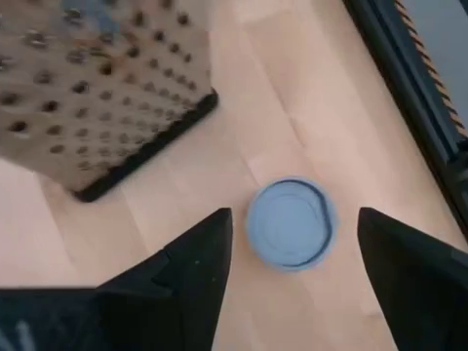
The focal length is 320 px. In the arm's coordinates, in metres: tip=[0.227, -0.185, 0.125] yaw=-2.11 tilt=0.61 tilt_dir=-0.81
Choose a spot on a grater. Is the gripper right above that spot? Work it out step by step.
Grater: at (83, 89)
Spot straight below the gripper: (249, 237)
Offset right in the picture: about -0.086 m
Offset up in the picture: about 0.059 m
Picture right, in the arm's axes = (cos(yaw), sin(yaw)) = (cos(-2.11), sin(-2.11)) = (-0.513, -0.858)
Picture up, in the arm's axes = (-sin(yaw), cos(yaw)) = (0.858, -0.513)
Move = offset right * picture right + offset up * picture up = -0.086 * (-0.513, -0.858) + 0.059 * (0.858, -0.513) = (0.095, 0.044) m
New position = tip + move = (0.227, -0.185) + (0.095, 0.044) = (0.322, -0.141) m
Distance to move = sqrt(0.095^2 + 0.044^2) = 0.105 m
Lined up (within 0.02 m)? 0.105 >= 0.02, so no
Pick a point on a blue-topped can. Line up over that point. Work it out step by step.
Blue-topped can: at (289, 221)
Spot straight below the gripper: (249, 237)
Offset right in the picture: about 0.028 m
Offset up in the picture: about 0.011 m
Picture right, in the arm's axes = (cos(yaw), sin(yaw)) = (cos(-2.11), sin(-2.11)) = (-0.513, -0.858)
Picture up, in the arm's axes = (-sin(yaw), cos(yaw)) = (0.858, -0.513)
Move = offset right * picture right + offset up * picture up = 0.028 * (-0.513, -0.858) + 0.011 * (0.858, -0.513) = (-0.005, -0.030) m
New position = tip + move = (0.227, -0.185) + (-0.005, -0.030) = (0.222, -0.215) m
Distance to move = sqrt((-0.005)^2 + (-0.030)^2) = 0.030 m
Lined up already (within 0.02 m)? 0.030 >= 0.02, so no
